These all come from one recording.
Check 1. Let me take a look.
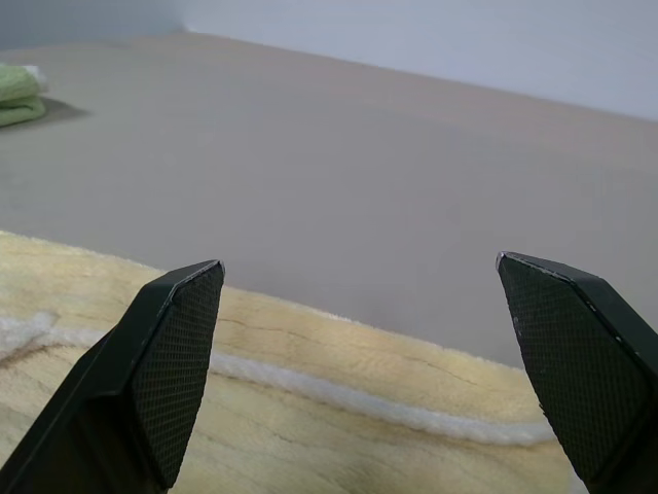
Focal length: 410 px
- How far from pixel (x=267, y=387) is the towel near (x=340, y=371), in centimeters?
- 3.1 centimeters.
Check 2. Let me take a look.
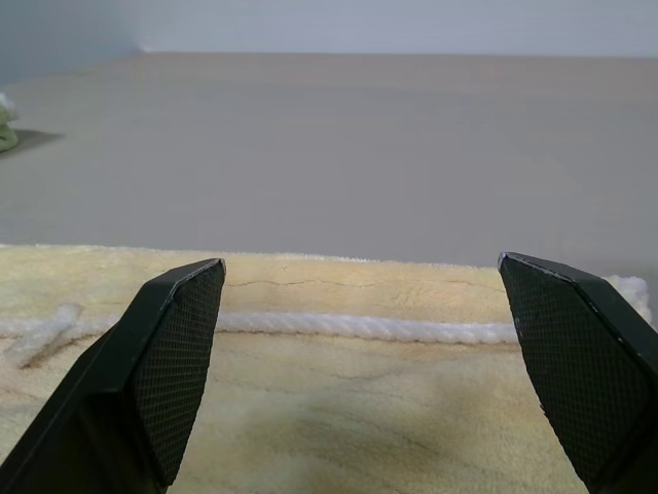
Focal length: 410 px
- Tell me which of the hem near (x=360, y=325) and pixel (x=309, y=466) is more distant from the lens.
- The hem near (x=360, y=325).
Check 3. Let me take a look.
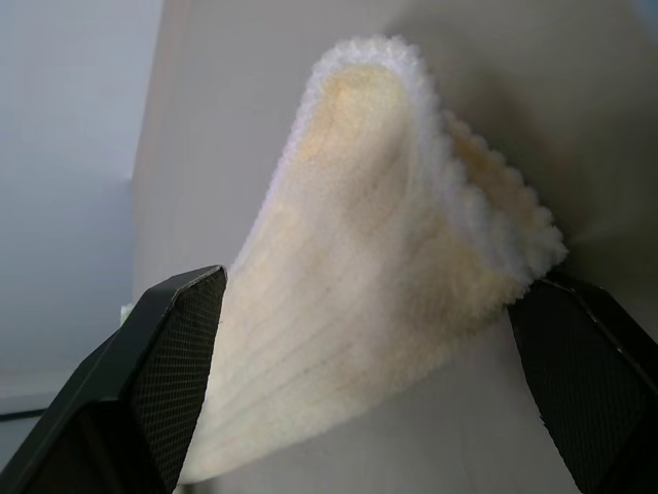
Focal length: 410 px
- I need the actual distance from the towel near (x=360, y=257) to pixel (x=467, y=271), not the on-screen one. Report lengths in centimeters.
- 3.7 centimeters.
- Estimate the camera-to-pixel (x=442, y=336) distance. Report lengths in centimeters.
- 8.6 centimeters.
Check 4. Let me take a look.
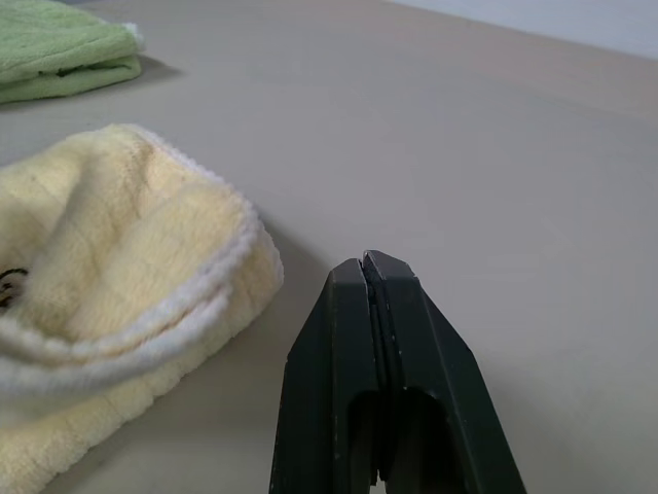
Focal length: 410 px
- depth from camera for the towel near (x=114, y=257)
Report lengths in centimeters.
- 12.7 centimeters.
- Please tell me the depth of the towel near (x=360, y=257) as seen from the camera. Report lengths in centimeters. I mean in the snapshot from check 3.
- 11.1 centimeters.
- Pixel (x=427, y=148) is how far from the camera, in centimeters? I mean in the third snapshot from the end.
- 30.2 centimeters.
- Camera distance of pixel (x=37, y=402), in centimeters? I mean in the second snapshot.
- 14.5 centimeters.
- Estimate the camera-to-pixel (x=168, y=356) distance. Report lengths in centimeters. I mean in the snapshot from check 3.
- 6.7 centimeters.
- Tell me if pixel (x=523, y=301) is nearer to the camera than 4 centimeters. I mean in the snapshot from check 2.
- Nope.
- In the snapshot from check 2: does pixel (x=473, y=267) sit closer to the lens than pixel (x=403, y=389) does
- Nope.
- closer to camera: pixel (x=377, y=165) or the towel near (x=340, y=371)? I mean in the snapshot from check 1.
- The towel near (x=340, y=371).
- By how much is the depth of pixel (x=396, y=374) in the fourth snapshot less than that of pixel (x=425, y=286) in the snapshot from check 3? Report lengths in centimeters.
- 2.5 centimeters.
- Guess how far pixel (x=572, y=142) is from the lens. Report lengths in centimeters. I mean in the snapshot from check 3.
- 7.9 centimeters.
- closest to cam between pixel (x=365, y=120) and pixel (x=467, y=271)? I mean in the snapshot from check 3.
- Pixel (x=467, y=271).
